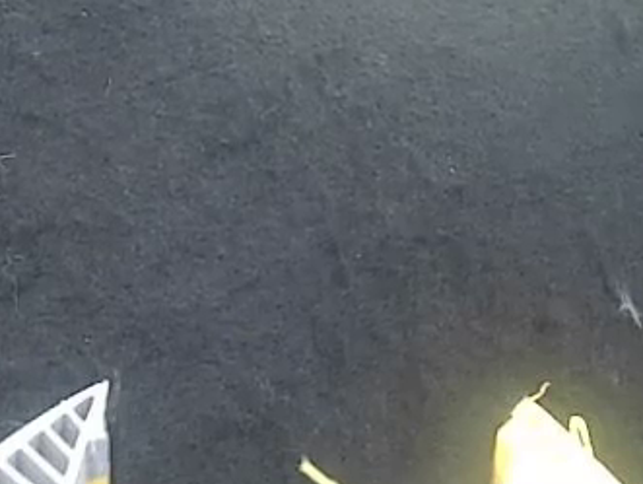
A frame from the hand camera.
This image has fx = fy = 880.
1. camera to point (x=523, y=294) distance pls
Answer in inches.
11.3 in
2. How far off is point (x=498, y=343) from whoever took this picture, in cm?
27.2 cm
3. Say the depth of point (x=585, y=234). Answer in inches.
12.3 in
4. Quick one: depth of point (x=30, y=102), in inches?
9.6 in
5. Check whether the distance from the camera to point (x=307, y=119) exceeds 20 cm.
yes
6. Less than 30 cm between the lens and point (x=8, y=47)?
yes
